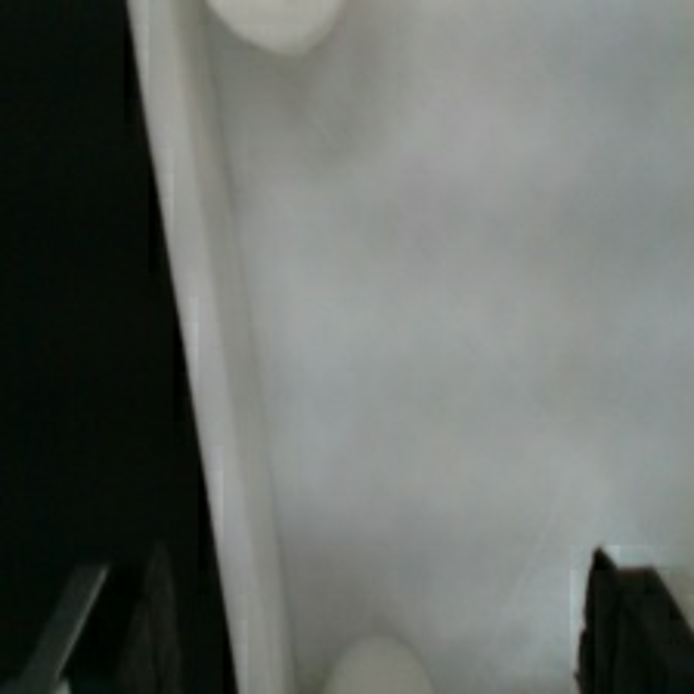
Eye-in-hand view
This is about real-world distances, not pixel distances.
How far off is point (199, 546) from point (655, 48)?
About 5.0 inches.

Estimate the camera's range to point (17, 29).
About 4.1 inches.

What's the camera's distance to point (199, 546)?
About 4.9 inches.

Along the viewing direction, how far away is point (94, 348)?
About 4.6 inches.

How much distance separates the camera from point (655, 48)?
About 4.4 inches.

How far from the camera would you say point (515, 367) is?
About 4.8 inches.

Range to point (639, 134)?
About 4.5 inches.

